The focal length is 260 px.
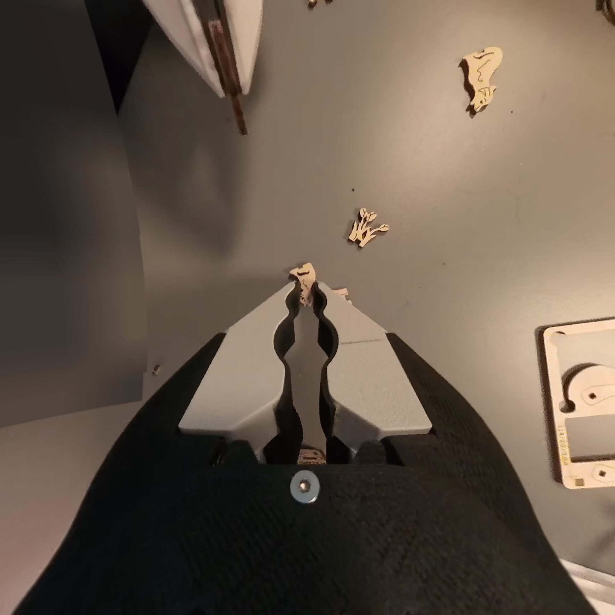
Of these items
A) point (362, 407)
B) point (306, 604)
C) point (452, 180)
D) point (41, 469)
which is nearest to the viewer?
point (306, 604)

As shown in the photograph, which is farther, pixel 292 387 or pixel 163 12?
pixel 292 387

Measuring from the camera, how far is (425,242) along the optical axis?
0.147 metres

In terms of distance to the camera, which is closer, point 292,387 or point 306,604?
point 306,604

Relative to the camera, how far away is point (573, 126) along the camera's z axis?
0.134 meters

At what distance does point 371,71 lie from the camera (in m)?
0.144

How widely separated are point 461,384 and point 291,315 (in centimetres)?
11.3

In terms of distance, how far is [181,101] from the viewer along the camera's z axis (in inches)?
6.19

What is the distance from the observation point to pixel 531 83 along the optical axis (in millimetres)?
135

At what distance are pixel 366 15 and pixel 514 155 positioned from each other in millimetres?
111

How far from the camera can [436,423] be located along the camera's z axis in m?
0.065

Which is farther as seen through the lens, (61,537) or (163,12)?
(61,537)

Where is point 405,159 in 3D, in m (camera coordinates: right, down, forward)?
(0.055, -0.083, 0.145)

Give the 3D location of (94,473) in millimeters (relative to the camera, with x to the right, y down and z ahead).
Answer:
(-151, 118, 183)

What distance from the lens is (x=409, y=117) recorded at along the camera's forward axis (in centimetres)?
14.3

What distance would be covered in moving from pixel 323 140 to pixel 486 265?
116mm

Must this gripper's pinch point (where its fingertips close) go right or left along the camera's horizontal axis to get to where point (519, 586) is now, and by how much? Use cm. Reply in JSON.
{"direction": "right", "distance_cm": 3.2}

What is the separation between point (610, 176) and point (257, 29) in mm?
181

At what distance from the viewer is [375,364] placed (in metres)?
0.083

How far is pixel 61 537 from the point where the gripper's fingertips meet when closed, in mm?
259

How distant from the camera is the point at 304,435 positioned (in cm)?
16.3

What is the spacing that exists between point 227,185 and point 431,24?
0.140 m

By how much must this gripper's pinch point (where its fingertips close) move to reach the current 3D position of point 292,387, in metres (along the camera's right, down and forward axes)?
(-0.009, 0.064, 0.009)

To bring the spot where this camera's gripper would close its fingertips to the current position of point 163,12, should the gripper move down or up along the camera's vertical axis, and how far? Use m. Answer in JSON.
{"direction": "up", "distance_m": 0.069}

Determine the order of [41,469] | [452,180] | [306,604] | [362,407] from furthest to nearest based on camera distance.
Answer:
[41,469] > [452,180] > [362,407] > [306,604]

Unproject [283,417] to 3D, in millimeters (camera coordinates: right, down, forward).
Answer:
(-7, 32, 75)

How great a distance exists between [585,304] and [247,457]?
185mm
